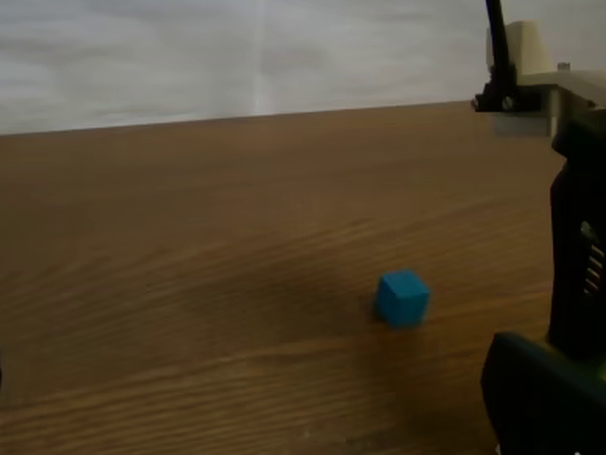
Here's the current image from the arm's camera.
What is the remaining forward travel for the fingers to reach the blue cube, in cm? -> 21.8 cm.
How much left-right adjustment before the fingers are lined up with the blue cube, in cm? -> Right by 10.5 cm.
